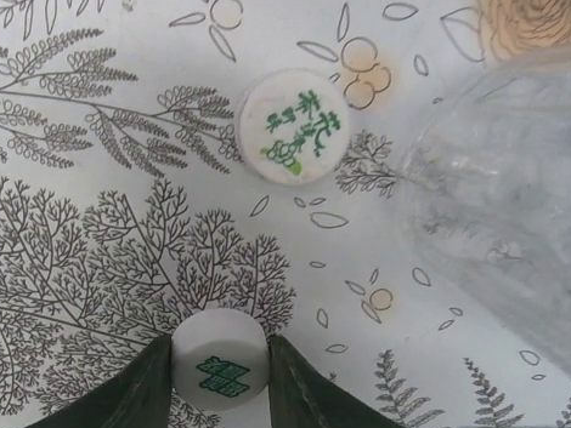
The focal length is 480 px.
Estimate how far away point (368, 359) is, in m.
0.159
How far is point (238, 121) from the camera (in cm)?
13.1
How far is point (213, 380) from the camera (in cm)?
13.8
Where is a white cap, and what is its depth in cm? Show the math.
Position in the image: (220, 364)
Edge pixels: (220, 308), (220, 410)
Size in pixels = 410 - 308 = 102 px
Actual size ≈ 3.1 cm
Distance from the camera = focal length × actual size / size in pixels = 480 × 3.1 / 102 = 14.6 cm
